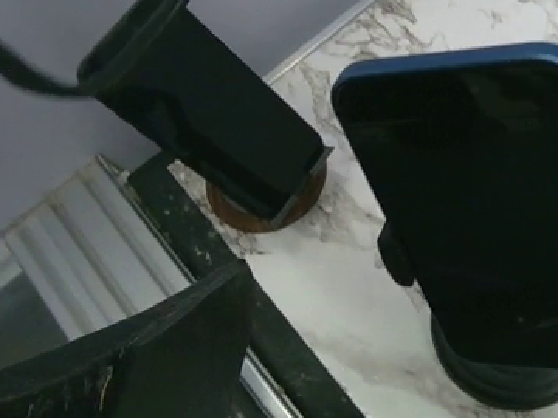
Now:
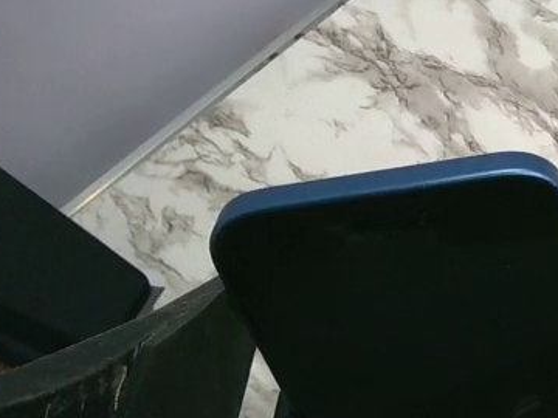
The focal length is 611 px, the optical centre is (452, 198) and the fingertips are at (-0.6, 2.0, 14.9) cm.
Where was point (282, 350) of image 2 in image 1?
[386, 193]
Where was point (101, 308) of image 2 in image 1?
[287, 160]
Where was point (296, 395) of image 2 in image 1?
[396, 225]
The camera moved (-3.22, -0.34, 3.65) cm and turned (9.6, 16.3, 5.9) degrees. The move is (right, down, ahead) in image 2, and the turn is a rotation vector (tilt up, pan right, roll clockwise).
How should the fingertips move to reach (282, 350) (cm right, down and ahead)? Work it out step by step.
Same point in image 1: (386, 193)
Lens distortion: small
Without the rotation = (386, 193) rotated by (-9.6, -16.3, -5.9) degrees = (202, 317)
Shift in x = 202 - 282 = -80 px
Pixels from centre = 202 - 452 = -250 px
Depth = (focal length * move right - pixels from centre * move ahead) / shift = (611 * (-3.22) - (-250) * 3.65) / (-80) = (-1967.42 - (-912.5)) / (-80) = -1054.92 / (-80) = 13.2 cm
Right of the camera = (x - centre x) * depth / focal length = (282 - 452) * 13.2 / 611 = -3.7 cm
Down from the camera = (y - centre y) * depth / focal length = (350 - 198) * 13.2 / 611 = 3.3 cm
Offset = (right, down, depth) - fingertips = (-3.7, 3.3, 13.2) - (-0.6, 2.0, 14.9) = (-3.1, 1.3, -1.7) cm
If I closed now, would that point be between the fingertips? maybe
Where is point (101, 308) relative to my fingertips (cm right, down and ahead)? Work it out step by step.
Same point in image 1: (287, 160)
Lens distortion: small, but the shift is too small to rely on once the turn is undone
Depth by eye ≈ 31.9 cm
Right of the camera ≈ -18.5 cm
Down from the camera ≈ 5.8 cm
Offset = (right, down, depth) - fingertips = (-18.5, 5.8, 31.9) - (-0.6, 2.0, 14.9) = (-17.9, 3.8, 17.0) cm
If I closed now, would that point be between the fingertips? no
